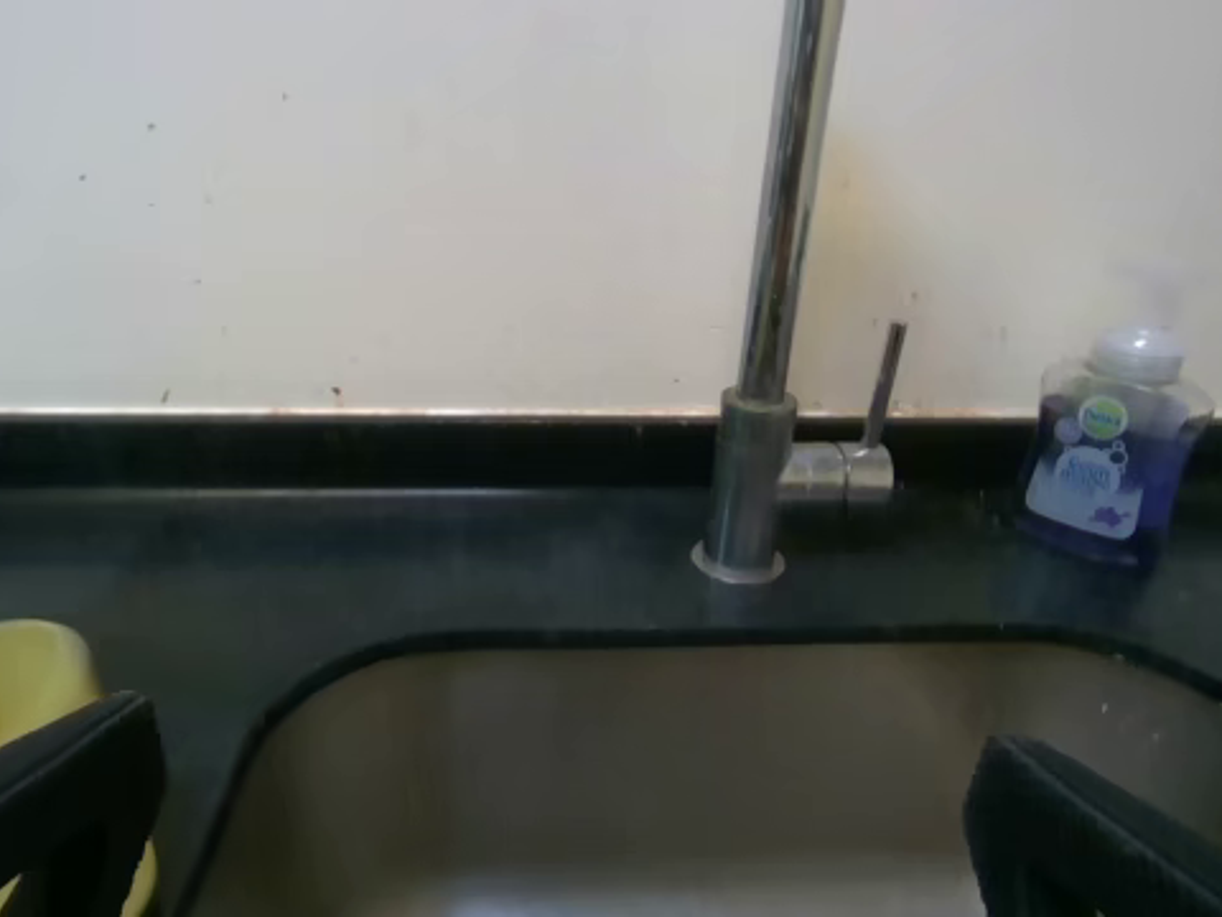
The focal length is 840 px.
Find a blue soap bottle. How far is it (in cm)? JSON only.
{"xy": [1123, 459], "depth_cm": 43.3}
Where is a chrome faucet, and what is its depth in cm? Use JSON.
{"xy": [777, 306], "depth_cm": 37.7}
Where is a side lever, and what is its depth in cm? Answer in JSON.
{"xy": [887, 383], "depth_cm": 42.5}
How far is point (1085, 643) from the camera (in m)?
0.39
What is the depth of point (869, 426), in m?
0.44
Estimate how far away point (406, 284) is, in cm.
46.1
